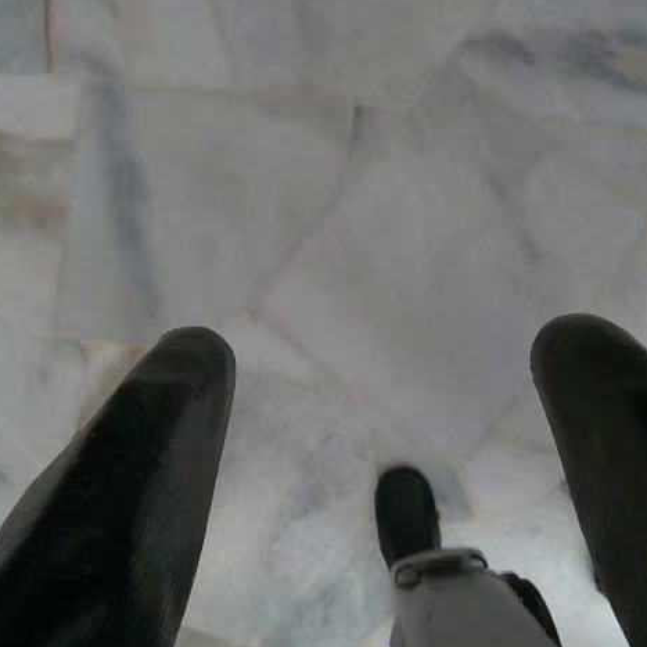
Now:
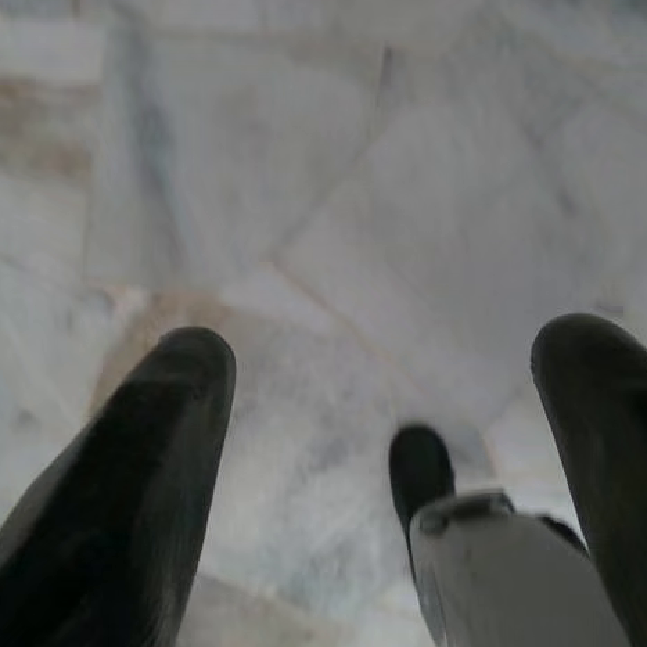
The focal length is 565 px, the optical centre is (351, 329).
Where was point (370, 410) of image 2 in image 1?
[350, 454]
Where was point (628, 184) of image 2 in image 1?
[586, 232]
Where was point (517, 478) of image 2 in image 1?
[494, 518]
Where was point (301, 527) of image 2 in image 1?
[284, 574]
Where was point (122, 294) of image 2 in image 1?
[98, 347]
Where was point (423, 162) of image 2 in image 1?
[394, 213]
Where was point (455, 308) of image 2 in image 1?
[429, 352]
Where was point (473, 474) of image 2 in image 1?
[451, 514]
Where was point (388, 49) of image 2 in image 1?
[358, 106]
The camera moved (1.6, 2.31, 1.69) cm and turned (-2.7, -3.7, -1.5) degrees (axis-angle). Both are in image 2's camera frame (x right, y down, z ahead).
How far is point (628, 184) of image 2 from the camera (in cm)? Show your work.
Match in image 1: (586, 232)
Lens distortion: small
Corrected for the turn = (586, 232) rotated by (2.7, 3.7, 1.5) degrees = (635, 208)
Disparity in y = 208 − 184 = 24 px
Pixels from centre = 208 − 329 = -121 px
Depth = (focal length × move down − pixels from centre × move ahead) / disparity = (565 × 2.31 − (-121) × 1.69) / 24 = (1305.15 − (-204.49)) / 24 = 1509.64 / 24 = 62.9 cm
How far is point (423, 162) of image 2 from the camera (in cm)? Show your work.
Match in image 1: (394, 213)
Lens distortion: small
Corrected for the turn = (394, 213) rotated by (2.7, 3.7, 1.5) degrees = (435, 186)
Disparity in y = 186 − 162 = 24 px
Pixels from centre = 186 − 329 = -143 px
Depth = (focal length × move down − pixels from centre × move ahead) / disparity = (565 × 2.31 − (-143) × 1.69) / 24 = (1305.15 − (-241.67)) / 24 = 1546.82 / 24 = 64.5 cm
